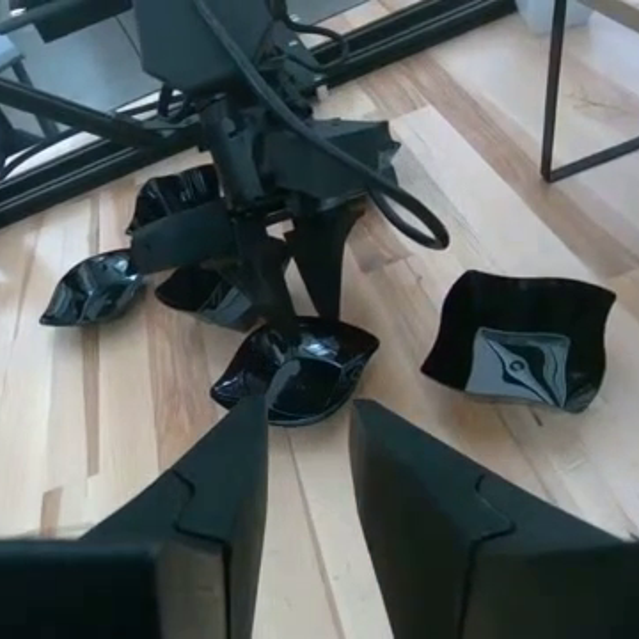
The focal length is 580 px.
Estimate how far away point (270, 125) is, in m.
0.328
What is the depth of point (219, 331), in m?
0.446
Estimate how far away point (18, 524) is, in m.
0.387
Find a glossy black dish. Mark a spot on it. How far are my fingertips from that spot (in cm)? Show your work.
Where the fingertips would meet: pixel (309, 420), depth ~ 10.9 cm
Glossy black dish: pixel (520, 343), depth ~ 35.1 cm
Ahead = object depth - fingertip depth = 35.1 - 10.9 = 24.2 cm
Right of the fingertips ~ 15.4 cm
Down from the fingertips ~ -0.6 cm
Distance = sqrt(ahead**2 + right**2 + down**2) = sqrt(24.2**2 + 15.4**2 + (-0.6)**2) = 28.7 cm
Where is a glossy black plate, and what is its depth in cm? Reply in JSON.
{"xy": [98, 291], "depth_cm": 49.0}
